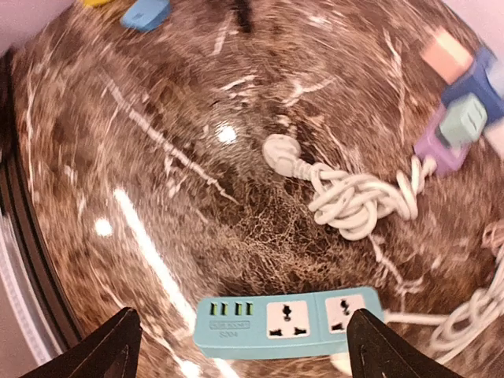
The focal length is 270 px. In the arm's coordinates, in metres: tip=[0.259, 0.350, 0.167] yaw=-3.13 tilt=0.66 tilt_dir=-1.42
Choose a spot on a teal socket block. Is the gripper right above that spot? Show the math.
Teal socket block: pixel (291, 326)
Spot straight below the gripper: (263, 278)
Gap right in the image ≈ 0.025 m
Gap up in the image ≈ -0.035 m
Image right, in the arm's axes = (cos(yaw), sin(yaw)) = (cos(-3.13), sin(-3.13)) = (-1.000, -0.012)
Image up, in the arm's axes = (-sin(yaw), cos(yaw)) = (0.012, -1.000)
Move = gap right × image right + gap up × image up = 0.025 × (-1.000, -0.012) + (-0.035) × (0.012, -1.000) = (-0.025, 0.035) m
New position = tip + move = (0.259, 0.350) + (-0.025, 0.035) = (0.234, 0.385) m
Length of the move = √((-0.025)² + 0.035²) = 0.043 m
Lined up (within 0.02 m)? 0.043 ≥ 0.02, so no
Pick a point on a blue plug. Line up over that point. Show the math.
Blue plug: pixel (146, 15)
Spot straight below the gripper: (263, 278)
Gap right in the image ≈ -0.157 m
Gap up in the image ≈ 0.343 m
Image right, in the arm's axes = (cos(yaw), sin(yaw)) = (cos(-3.13), sin(-3.13)) = (-1.000, -0.012)
Image up, in the arm's axes = (-sin(yaw), cos(yaw)) = (0.012, -1.000)
Move = gap right × image right + gap up × image up = -0.157 × (-1.000, -0.012) + 0.343 × (0.012, -1.000) = (0.161, -0.341) m
New position = tip + move = (0.259, 0.350) + (0.161, -0.341) = (0.420, 0.009) m
Length of the move = √(0.161² + (-0.341)²) = 0.377 m
Lined up before moving (within 0.02 m)? 0.377 ≥ 0.02, so no
